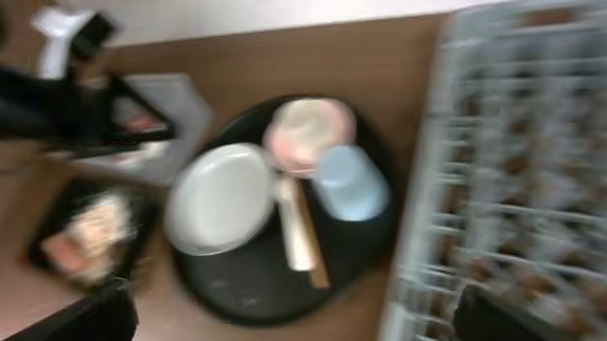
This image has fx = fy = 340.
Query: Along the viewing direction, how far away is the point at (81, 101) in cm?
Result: Approx. 28.2 cm
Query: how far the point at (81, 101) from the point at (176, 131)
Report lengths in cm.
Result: Approx. 8.3 cm
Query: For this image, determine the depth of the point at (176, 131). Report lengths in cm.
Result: Approx. 33.0 cm
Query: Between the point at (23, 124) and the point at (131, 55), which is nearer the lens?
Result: The point at (23, 124)
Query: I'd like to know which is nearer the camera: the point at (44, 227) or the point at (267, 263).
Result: The point at (267, 263)
